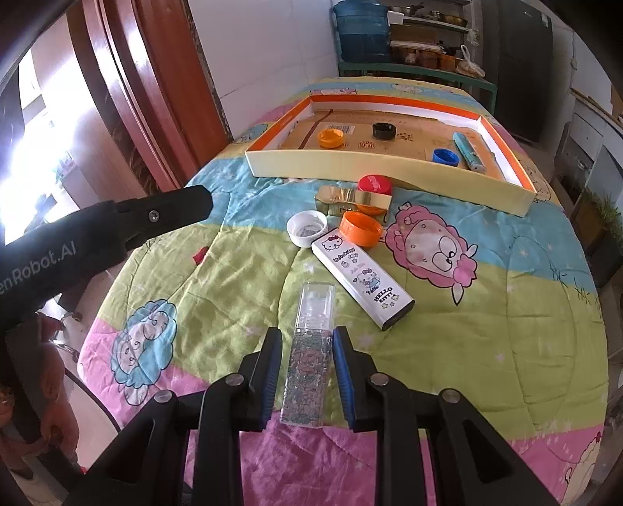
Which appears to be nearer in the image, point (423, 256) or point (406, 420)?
point (406, 420)

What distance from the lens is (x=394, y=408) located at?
61 millimetres

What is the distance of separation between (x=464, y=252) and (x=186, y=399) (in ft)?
0.631

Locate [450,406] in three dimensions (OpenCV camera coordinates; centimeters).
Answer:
(4.5, 4.3, 5.7)

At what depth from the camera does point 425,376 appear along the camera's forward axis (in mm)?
113

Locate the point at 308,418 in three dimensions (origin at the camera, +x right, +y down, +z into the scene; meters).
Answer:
(0.000, 0.068, 0.097)

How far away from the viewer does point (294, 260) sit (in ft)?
0.573

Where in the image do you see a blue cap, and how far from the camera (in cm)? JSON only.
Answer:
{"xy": [445, 156], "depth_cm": 21.3}

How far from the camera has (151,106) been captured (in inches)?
8.75

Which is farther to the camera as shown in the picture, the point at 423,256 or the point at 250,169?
the point at 250,169

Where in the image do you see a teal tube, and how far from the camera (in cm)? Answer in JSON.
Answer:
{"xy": [467, 150], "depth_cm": 21.2}

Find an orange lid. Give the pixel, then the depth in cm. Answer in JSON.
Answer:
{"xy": [359, 229], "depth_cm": 15.3}

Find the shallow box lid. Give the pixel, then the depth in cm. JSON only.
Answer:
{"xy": [373, 166], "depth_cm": 19.3}

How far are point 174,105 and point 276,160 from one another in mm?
190

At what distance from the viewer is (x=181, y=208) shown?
97 mm

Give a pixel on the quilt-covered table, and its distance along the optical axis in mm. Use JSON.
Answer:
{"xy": [241, 280], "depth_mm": 171}

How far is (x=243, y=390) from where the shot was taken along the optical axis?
0.237ft

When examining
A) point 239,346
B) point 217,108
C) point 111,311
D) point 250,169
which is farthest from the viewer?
point 217,108

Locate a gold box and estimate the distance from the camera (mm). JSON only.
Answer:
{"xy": [354, 196], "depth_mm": 179}

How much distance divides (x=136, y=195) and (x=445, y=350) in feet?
2.018

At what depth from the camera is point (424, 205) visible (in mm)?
186

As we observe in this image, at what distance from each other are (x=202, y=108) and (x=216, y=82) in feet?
0.184

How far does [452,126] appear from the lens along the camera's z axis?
0.917ft
